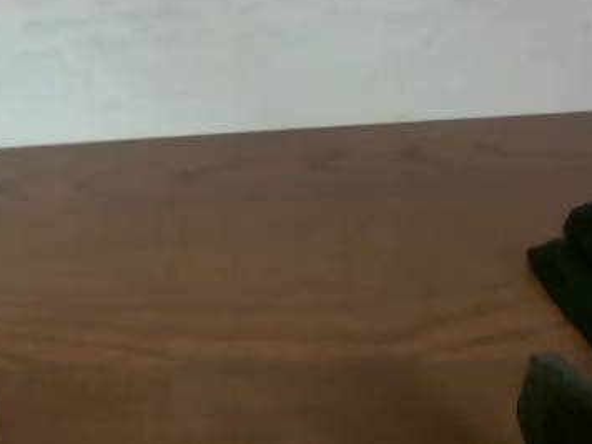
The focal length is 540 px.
[request] From the camera, how far is the spot at pixel [361, 60] in cm? Roughly is fine. Leave out the unit.
[reply] 57
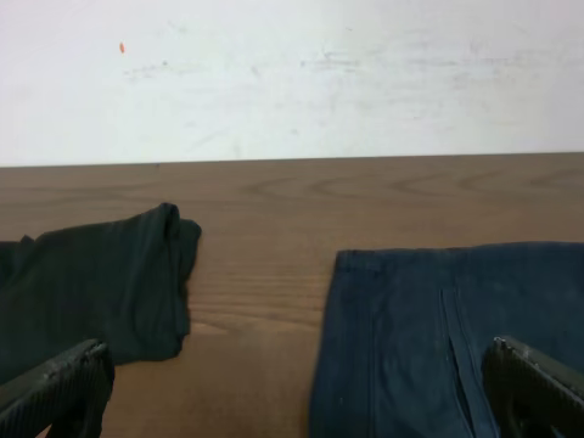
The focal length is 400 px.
[request] From the camera, how far is the spot at pixel [258, 173] in cm? Roughly is fine. Leave out the unit.
[reply] 57
